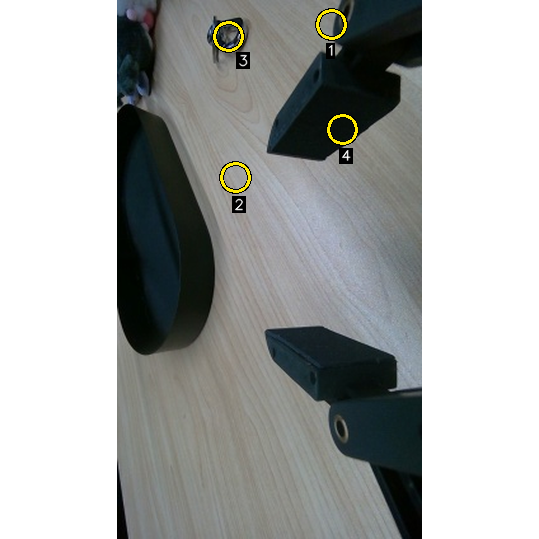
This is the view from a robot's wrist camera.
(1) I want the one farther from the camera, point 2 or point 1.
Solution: point 2
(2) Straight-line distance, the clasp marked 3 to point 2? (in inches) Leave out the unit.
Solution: 4.6
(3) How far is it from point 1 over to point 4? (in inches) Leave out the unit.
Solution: 4.8
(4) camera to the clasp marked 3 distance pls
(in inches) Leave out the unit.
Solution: 8.7
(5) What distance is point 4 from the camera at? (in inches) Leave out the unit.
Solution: 3.3
